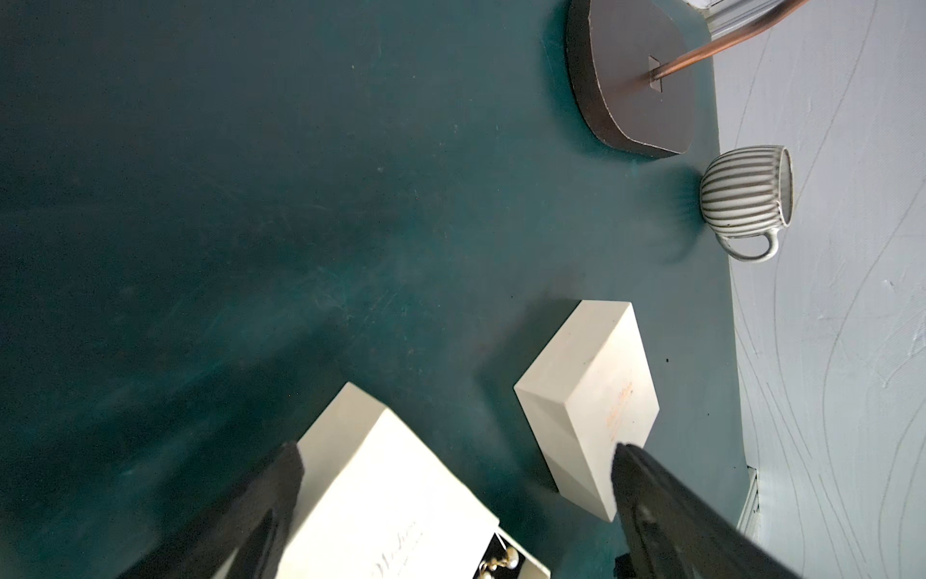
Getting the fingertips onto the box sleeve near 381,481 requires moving 2.5 centimetres left, 1.1 centimetres down and 0.3 centimetres forward.
